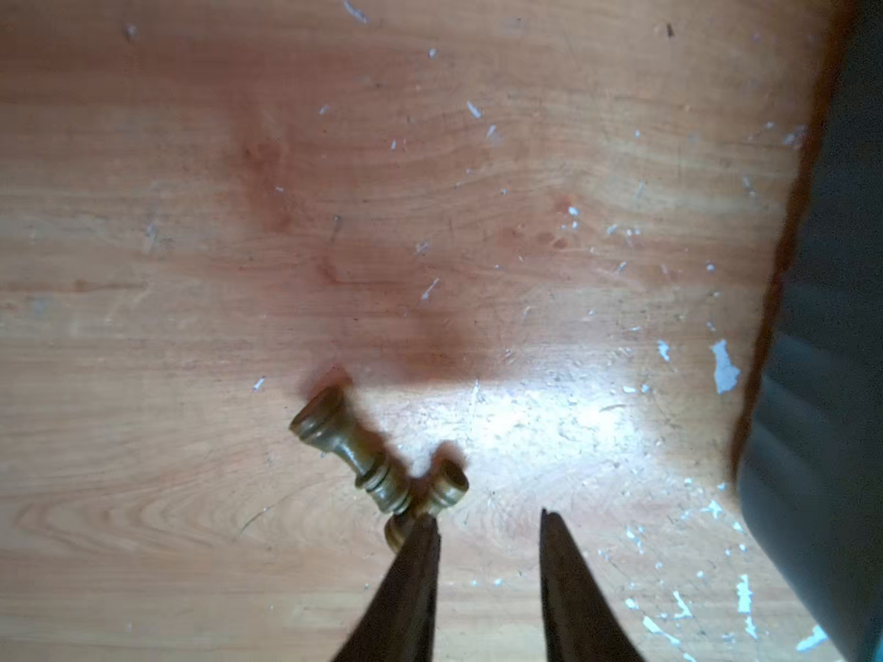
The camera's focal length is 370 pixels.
How far am I from the brown pawn seen at <327, 428>, measured at the fingertips (cm)? Format: JSON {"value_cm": 5.7}
